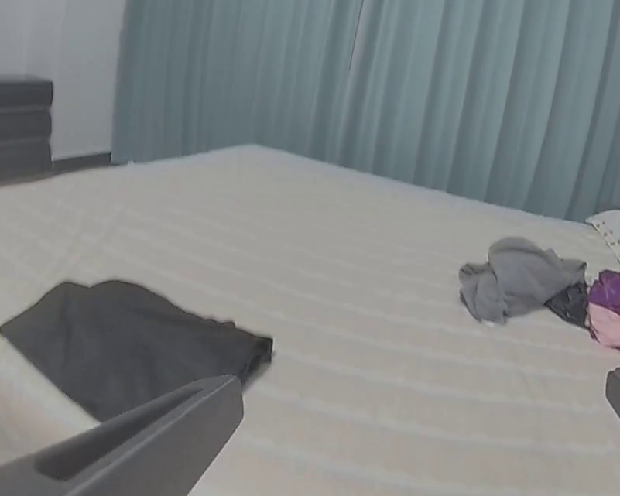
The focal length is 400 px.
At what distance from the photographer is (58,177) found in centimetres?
103.8

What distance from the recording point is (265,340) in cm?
55.3

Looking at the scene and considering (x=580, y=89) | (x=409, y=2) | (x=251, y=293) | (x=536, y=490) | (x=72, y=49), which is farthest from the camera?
(x=72, y=49)

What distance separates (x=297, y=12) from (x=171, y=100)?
3.093ft

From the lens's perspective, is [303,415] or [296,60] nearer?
[303,415]

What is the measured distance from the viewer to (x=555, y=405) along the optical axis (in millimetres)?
468

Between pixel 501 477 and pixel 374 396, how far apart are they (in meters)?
0.18

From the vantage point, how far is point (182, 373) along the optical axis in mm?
481

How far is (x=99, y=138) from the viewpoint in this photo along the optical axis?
8.310 ft

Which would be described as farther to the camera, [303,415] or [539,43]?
[539,43]

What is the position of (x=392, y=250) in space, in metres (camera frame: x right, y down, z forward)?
(0.190, 0.008, 0.923)

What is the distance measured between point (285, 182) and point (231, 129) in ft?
3.35

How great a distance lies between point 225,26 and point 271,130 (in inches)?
25.20

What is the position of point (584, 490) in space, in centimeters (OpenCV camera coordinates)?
(27.5, 27.8, 34.1)

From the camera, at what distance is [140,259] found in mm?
733

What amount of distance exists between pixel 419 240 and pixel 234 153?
963 mm

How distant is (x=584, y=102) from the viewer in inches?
56.19

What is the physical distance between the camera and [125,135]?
2559 millimetres

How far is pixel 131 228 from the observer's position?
0.84 metres

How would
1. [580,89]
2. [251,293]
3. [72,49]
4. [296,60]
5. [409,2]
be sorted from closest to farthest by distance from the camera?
[251,293] < [580,89] < [409,2] < [296,60] < [72,49]

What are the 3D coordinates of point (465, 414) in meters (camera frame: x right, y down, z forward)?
(0.183, 0.213, 0.465)

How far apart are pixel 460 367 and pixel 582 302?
0.35 m
